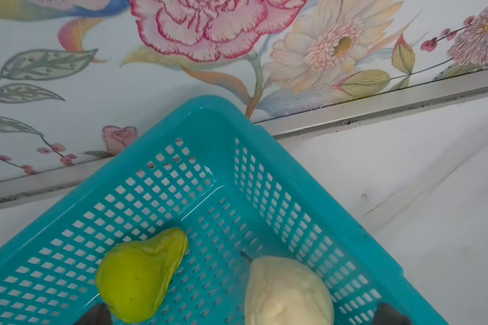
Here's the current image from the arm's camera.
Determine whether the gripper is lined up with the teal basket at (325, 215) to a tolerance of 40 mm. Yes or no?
No.
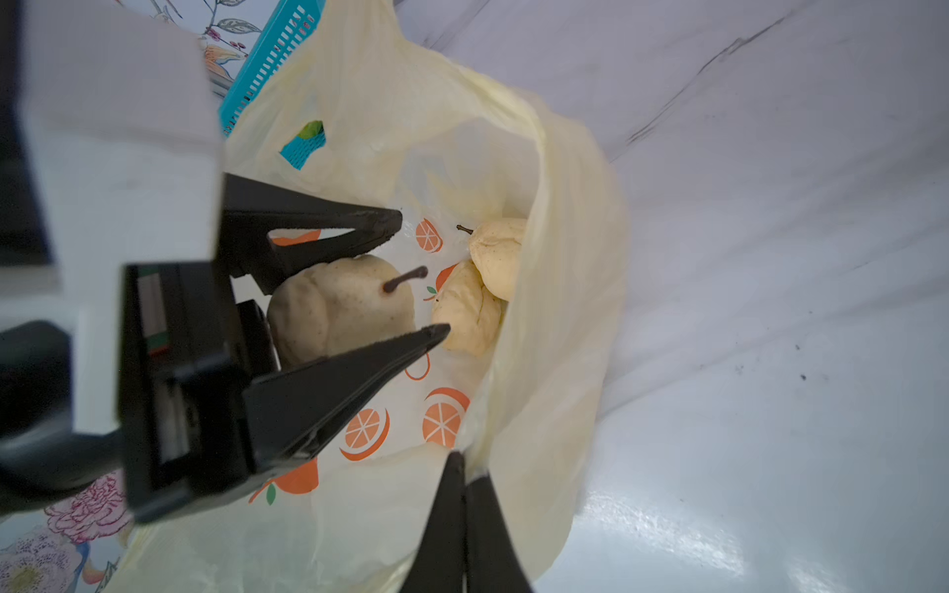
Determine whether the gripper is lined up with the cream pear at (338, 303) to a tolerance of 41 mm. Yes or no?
No.
